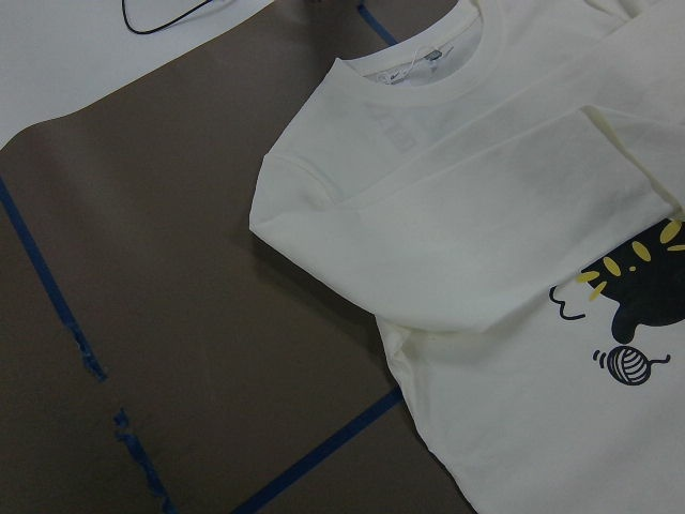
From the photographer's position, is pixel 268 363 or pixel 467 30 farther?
pixel 467 30

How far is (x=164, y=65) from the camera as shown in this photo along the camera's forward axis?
20.13 inches

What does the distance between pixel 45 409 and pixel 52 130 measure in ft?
0.877

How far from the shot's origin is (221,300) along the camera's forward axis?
0.412m

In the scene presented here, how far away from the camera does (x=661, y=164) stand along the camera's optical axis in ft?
1.448

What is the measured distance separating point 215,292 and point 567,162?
1.088ft

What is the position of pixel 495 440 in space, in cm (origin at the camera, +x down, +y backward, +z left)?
(13.1, -36.1, -11.0)

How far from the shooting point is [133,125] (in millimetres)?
483

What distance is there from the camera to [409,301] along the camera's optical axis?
0.399 metres

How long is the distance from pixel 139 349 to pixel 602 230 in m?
0.394

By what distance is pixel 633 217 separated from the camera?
425 mm

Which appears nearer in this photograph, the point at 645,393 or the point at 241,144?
the point at 645,393

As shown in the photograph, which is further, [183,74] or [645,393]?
[183,74]

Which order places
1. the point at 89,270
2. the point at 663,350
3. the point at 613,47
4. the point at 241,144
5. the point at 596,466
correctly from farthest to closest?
1. the point at 613,47
2. the point at 241,144
3. the point at 89,270
4. the point at 663,350
5. the point at 596,466

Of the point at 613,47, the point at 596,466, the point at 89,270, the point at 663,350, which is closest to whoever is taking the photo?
the point at 596,466

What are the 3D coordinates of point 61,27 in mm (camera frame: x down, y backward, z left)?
(-320, -682, 388)

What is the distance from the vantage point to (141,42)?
66.6cm

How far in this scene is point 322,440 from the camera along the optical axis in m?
0.367

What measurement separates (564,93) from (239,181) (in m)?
0.323

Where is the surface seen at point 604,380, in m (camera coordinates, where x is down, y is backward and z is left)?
(0.091, -0.375, -0.197)

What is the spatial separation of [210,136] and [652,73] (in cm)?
43.7

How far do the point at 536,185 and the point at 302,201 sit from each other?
0.208 meters

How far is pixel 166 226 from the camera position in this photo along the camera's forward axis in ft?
1.443
